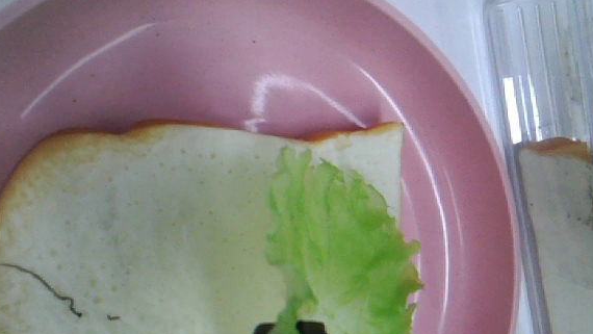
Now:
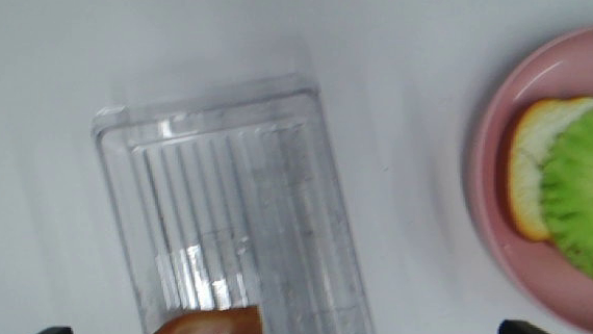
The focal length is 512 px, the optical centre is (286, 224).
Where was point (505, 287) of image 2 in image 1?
out of view
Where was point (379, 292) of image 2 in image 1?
out of view
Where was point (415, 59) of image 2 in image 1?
out of view
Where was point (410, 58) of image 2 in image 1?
out of view
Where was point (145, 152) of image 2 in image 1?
out of view
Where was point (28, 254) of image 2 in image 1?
out of view
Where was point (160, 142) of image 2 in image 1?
out of view
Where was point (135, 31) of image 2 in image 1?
out of view
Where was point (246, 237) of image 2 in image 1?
out of view
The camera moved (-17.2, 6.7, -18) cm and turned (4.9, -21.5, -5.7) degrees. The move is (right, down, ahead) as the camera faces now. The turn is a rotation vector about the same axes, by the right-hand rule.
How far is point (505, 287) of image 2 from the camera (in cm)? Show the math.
Same point in image 1: out of view, so can't triangulate
Estimated depth ~ 35.7 cm
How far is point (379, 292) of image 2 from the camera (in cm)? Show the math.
Same point in image 1: out of view, so can't triangulate
Estimated depth ~ 35.3 cm
